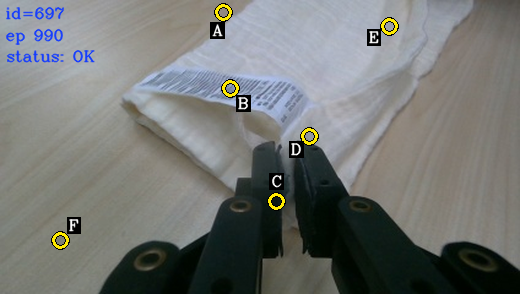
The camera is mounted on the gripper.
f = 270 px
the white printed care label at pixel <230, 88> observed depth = 12.4 cm.
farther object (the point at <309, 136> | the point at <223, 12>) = The point at <223, 12>.
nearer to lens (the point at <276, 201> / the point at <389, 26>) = The point at <276, 201>.
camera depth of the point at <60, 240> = 11.4 cm.
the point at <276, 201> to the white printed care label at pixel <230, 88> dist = 6.9 cm.
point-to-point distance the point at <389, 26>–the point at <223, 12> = 13.6 cm.
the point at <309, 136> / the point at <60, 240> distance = 11.8 cm.
